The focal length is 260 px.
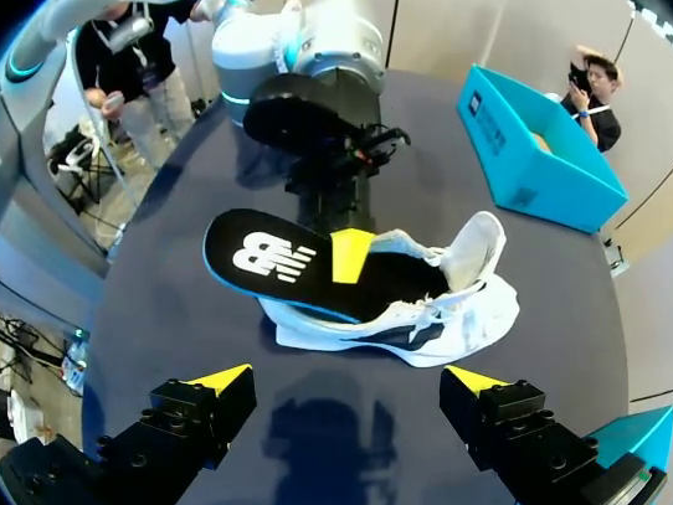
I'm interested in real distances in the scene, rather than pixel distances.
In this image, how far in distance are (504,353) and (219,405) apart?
1.088 feet

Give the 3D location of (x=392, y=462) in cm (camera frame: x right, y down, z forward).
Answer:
(5.8, 22.2, 20.7)

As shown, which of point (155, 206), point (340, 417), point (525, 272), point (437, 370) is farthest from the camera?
point (155, 206)

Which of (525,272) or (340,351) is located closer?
(340,351)

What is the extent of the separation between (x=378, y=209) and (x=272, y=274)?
0.245 metres

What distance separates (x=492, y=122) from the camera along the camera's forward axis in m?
0.390

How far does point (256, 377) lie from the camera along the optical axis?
0.833 ft

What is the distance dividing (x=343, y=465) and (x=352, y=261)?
0.216 metres

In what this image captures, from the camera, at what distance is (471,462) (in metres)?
0.199

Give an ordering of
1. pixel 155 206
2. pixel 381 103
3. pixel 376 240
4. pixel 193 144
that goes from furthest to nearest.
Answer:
pixel 381 103
pixel 193 144
pixel 155 206
pixel 376 240

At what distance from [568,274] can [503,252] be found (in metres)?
0.156

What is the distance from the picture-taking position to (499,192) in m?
0.379

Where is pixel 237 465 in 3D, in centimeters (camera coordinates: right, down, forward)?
(-11.3, 22.9, 19.9)

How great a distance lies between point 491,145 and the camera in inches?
15.84

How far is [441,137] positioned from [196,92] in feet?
7.258

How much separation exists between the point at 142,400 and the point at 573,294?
67.3 centimetres

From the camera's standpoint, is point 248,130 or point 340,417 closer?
point 248,130

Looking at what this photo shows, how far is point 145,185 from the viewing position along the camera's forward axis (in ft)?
4.818

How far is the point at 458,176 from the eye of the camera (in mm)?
419

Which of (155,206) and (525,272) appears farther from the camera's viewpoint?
(155,206)

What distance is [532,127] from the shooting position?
0.533 m

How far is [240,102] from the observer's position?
0.902 feet

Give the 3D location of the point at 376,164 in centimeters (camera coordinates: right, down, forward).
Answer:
(3.1, -7.1, 19.9)
